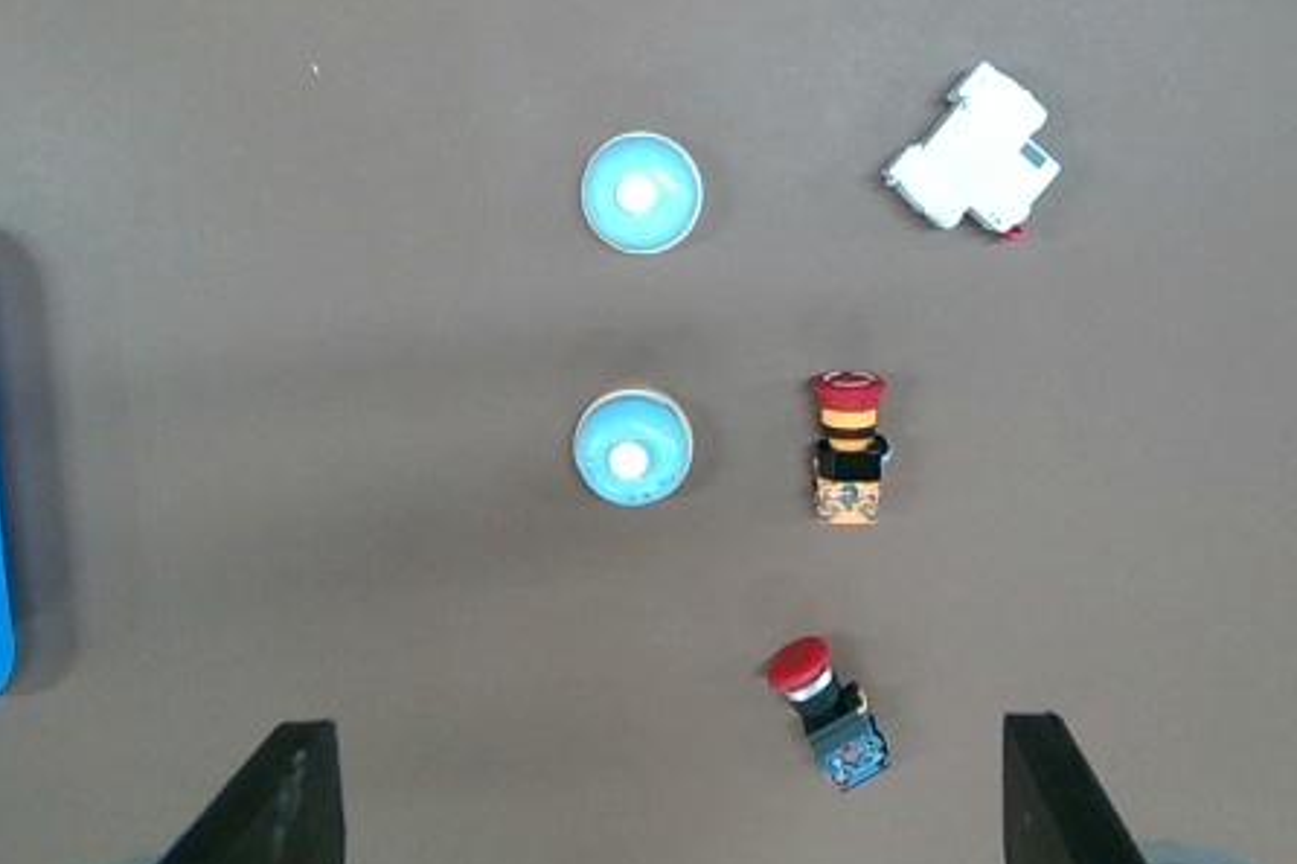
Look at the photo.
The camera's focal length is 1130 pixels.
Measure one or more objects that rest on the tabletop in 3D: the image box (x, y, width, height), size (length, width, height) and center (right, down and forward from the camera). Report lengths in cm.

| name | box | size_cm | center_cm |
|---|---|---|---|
| small toy figure | [768, 637, 122, 154] | [8.1, 3.9, 3.2] | [10.0, 15.1, 63.0] |

